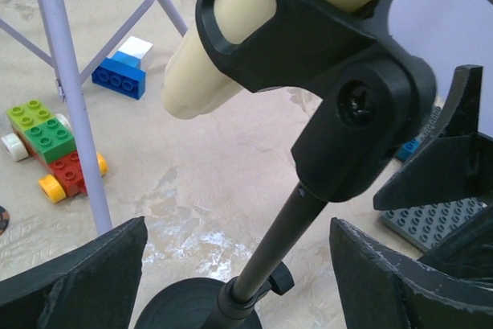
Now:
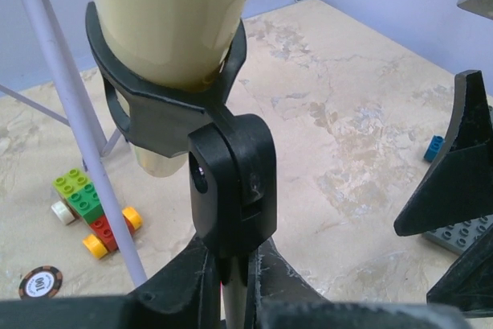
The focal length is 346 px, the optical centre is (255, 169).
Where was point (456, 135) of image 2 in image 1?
[447, 123]
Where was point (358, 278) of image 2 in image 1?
[319, 252]
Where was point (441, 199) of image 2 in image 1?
[424, 183]
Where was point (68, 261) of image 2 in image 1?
[17, 201]
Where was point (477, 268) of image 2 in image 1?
[472, 243]
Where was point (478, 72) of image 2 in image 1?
[481, 68]
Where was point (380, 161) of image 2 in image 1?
hidden
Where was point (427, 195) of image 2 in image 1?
[413, 178]
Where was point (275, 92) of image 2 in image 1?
hidden
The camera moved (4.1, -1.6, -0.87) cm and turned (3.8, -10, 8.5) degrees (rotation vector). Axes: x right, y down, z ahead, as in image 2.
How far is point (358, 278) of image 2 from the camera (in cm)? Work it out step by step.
In image 1: (319, 252)
Lens distortion: small
Corrected for the turn = (319, 252) rotated by (-3.8, 10, -8.5) degrees = (400, 266)
Shift in x = 400 - 358 = 42 px
Pixels from centre = 400 - 255 = 145 px
Depth = (focal length · move right - pixels from centre · move ahead) / shift = (346 · 4.1 - 145 · (-0.87)) / 42 = (1418.6 - (-126.15)) / 42 = 1544.75 / 42 = 36.8 cm
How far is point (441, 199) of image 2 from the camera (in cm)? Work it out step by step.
In image 1: (424, 183)
Lens distortion: small
Corrected for the turn = (424, 183) rotated by (-3.8, 10, -8.5) degrees = (509, 176)
Shift in x = 509 - 441 = 68 px
Pixels from centre = 509 - 255 = 254 px
Depth = (focal length · move right - pixels from centre · move ahead) / shift = (346 · 4.1 - 254 · (-0.87)) / 68 = (1418.6 - (-220.98)) / 68 = 1639.58 / 68 = 24.1 cm
